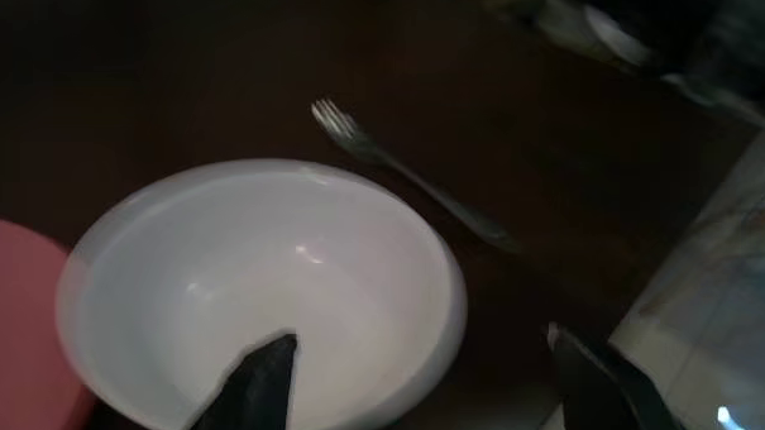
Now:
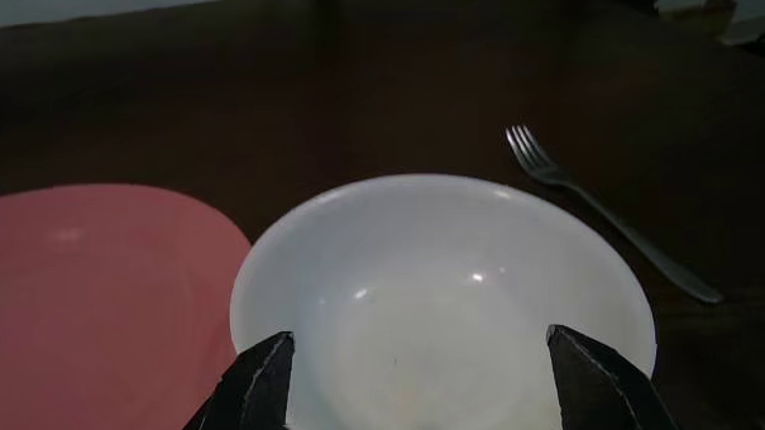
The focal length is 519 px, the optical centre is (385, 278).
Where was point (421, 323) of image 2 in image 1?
[263, 307]
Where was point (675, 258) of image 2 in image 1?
[475, 214]
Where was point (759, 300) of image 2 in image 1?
[539, 240]
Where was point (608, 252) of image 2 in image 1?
[414, 220]
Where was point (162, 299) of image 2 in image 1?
out of view
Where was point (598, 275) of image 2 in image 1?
[409, 241]
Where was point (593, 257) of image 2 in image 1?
[403, 226]
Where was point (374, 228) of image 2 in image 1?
[203, 224]
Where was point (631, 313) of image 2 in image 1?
[437, 270]
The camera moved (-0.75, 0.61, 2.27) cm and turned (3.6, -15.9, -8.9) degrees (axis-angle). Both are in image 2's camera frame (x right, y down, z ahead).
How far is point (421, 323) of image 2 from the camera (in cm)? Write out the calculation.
Match in image 1: (263, 307)
Lens distortion: small
Without the rotation = (263, 307) rotated by (-3.6, 15.9, 8.9) degrees = (403, 331)
Parallax in x = 403 - 421 = -18 px
Pixels from centre = 403 - 385 = 18 px
Depth = (focal length * move right - pixels from centre * move ahead) / parallax = (519 * (-0.75) - 18 * 2.27) / (-18) = (-389.25 - 40.86) / (-18) = -430.11 / (-18) = 23.9 cm
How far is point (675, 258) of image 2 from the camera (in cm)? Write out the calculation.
Match in image 1: (475, 214)
Lens distortion: small
Without the rotation = (475, 214) rotated by (-3.6, 15.9, 8.9) degrees = (641, 270)
Parallax in x = 641 - 675 = -34 px
Pixels from centre = 641 - 385 = 256 px
Depth = (focal length * move right - pixels from centre * move ahead) / parallax = (519 * (-0.75) - 256 * 2.27) / (-34) = (-389.25 - 581.12) / (-34) = -970.37 / (-34) = 28.5 cm
